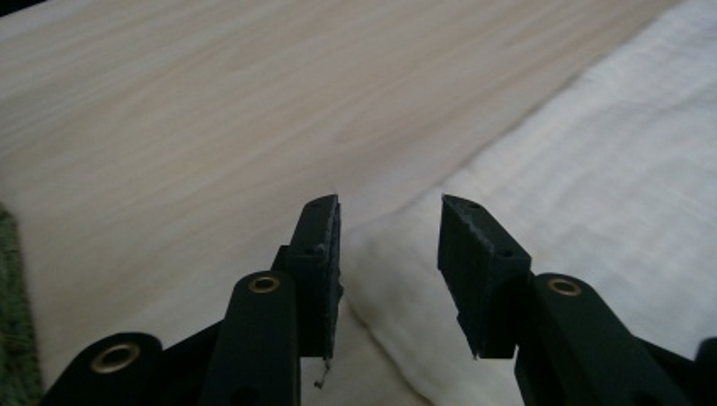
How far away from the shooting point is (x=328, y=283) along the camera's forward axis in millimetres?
78

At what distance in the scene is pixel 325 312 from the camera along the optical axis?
76 millimetres

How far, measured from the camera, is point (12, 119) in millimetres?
174

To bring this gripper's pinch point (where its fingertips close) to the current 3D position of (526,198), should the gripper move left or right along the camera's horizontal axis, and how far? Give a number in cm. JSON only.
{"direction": "right", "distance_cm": 5.5}

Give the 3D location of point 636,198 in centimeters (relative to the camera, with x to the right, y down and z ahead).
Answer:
(10.6, -0.2, 13.9)

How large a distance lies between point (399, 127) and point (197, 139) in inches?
3.55

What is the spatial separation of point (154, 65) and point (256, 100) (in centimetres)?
6.2

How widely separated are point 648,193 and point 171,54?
22.6 centimetres

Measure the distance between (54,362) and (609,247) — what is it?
198mm

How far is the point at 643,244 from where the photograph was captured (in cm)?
13.1

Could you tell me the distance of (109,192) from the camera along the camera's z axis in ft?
0.50

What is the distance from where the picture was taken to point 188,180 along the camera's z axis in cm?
15.4

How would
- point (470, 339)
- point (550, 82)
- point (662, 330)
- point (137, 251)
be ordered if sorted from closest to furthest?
point (470, 339) → point (662, 330) → point (137, 251) → point (550, 82)

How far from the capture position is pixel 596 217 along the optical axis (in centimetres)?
13.7

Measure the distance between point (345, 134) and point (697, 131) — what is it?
0.15 m

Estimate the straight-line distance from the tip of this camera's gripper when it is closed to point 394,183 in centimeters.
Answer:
3.8

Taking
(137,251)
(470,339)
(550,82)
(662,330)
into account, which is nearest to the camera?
(470,339)

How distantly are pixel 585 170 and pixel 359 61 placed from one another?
0.11 meters

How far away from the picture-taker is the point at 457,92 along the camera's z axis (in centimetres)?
16.8

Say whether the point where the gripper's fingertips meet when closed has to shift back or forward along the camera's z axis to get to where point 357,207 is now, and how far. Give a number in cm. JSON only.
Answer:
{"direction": "forward", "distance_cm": 3.0}

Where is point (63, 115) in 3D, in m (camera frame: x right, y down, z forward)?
(-0.141, -0.042, 0.174)

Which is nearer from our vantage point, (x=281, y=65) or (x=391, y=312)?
(x=391, y=312)

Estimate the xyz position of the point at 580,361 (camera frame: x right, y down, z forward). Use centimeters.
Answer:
(3.1, 2.2, 5.1)

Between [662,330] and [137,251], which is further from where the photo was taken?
[137,251]

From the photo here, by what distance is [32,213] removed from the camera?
0.15 meters

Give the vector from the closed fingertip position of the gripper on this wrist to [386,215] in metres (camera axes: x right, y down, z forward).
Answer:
(0.001, -0.003, 0.028)

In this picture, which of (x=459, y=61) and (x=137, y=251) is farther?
(x=459, y=61)
